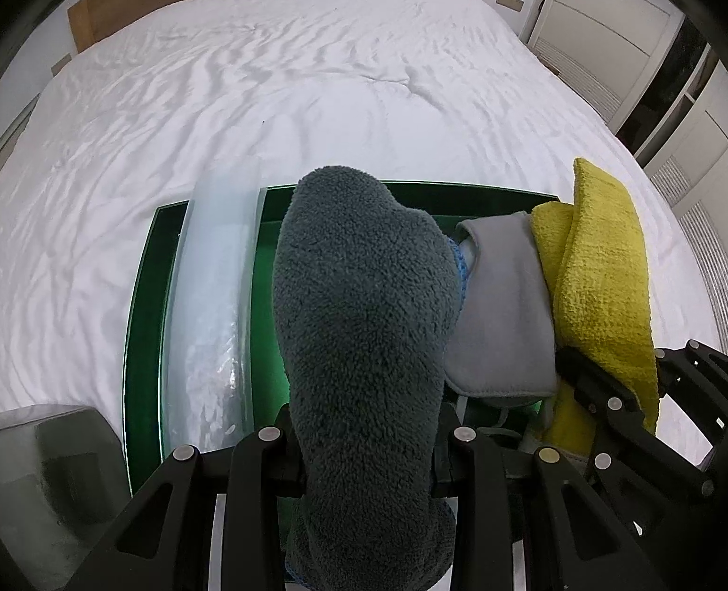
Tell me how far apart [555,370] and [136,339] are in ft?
0.648

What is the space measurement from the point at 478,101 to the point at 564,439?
1.075ft

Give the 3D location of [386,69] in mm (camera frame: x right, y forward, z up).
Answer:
(26, 261, 268)

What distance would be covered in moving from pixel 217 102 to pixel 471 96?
0.275 m

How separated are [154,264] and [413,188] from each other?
15.5 centimetres

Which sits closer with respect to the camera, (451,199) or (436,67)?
(451,199)

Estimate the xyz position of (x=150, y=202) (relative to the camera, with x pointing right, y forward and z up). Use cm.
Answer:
(-15.5, 15.8, 6.9)

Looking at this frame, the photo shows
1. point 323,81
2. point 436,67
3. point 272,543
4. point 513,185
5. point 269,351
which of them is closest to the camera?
point 272,543

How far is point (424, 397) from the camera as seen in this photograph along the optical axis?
62 mm

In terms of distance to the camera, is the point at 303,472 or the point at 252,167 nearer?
the point at 303,472

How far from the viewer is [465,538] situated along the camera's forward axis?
4.0 cm

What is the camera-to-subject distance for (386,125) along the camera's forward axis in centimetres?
20.7

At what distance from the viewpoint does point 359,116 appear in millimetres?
210

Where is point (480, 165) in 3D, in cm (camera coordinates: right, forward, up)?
(9.2, 19.9, 10.5)

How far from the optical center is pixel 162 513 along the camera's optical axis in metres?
0.041

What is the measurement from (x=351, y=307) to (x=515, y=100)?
394 millimetres

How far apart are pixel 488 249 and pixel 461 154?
5.07 inches

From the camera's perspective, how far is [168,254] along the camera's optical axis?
147mm

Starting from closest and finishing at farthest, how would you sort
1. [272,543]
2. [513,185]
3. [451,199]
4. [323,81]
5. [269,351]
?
[272,543], [269,351], [451,199], [513,185], [323,81]

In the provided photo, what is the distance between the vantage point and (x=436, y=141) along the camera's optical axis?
8.07 inches

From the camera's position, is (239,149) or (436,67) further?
(436,67)

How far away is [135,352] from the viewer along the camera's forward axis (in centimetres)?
11.0

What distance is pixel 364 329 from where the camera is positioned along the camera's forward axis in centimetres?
5.9
